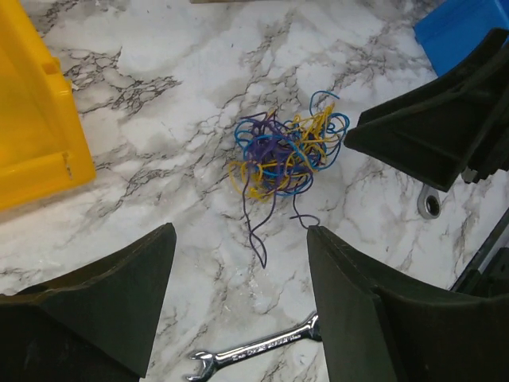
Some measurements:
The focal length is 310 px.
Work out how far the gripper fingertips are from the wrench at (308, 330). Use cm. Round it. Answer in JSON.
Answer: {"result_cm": 20}
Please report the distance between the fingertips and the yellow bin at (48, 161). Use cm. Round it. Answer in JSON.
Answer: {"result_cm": 14}
